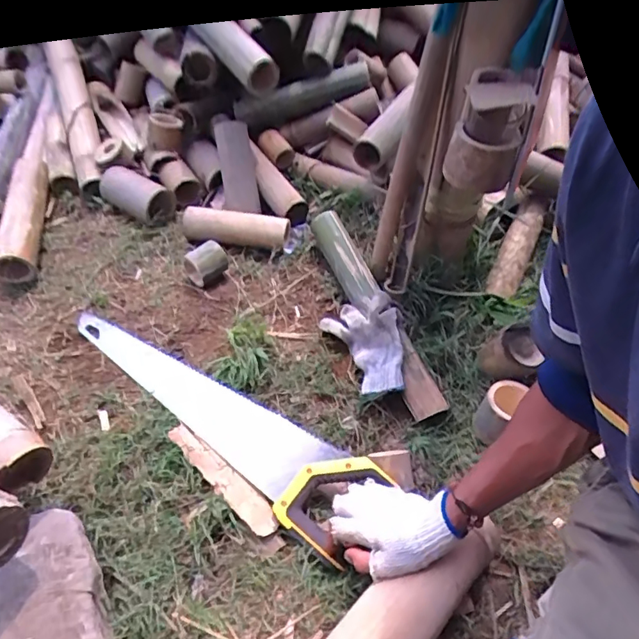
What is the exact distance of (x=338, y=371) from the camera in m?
0.832

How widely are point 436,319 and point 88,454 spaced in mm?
588

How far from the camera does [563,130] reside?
3.347ft

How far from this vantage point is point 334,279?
36.36 inches

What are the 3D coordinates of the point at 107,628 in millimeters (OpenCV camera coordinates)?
(-237, 346, 574)

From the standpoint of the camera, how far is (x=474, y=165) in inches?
25.71

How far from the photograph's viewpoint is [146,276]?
0.915 meters

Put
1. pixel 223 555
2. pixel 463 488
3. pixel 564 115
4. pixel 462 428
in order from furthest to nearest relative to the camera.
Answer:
pixel 564 115
pixel 462 428
pixel 223 555
pixel 463 488

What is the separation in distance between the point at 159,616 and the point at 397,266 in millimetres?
623

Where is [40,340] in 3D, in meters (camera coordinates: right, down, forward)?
(-0.446, 0.034, 0.818)

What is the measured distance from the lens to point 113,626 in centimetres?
57.8

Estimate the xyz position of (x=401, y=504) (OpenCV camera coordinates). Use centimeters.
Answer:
(10.1, 22.6, 62.7)

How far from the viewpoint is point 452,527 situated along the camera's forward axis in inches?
22.47

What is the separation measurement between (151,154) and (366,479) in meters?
0.795

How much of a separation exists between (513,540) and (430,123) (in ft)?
1.922

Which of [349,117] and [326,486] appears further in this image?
[349,117]

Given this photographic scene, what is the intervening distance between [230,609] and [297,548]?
109 millimetres

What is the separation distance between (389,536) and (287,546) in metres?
0.168

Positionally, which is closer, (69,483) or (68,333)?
(69,483)

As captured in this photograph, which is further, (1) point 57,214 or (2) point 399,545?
(1) point 57,214

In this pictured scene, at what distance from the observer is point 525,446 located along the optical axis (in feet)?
1.707

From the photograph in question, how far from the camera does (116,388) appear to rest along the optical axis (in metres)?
0.776

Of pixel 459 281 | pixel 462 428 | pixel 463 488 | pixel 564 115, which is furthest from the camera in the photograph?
pixel 564 115
